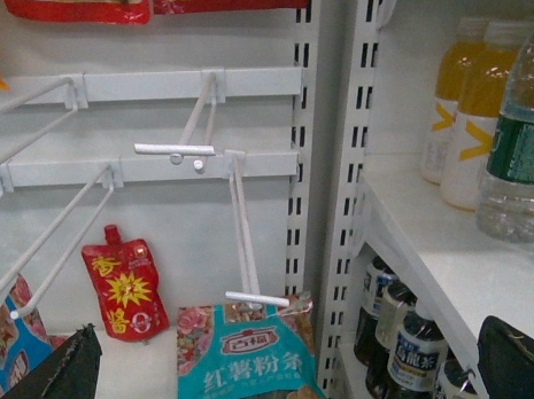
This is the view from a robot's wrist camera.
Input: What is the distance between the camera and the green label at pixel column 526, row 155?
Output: about 15.4in
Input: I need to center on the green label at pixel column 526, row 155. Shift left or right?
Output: right
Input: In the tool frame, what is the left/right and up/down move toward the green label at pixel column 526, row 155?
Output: right by 9.3in, down by 2.5in
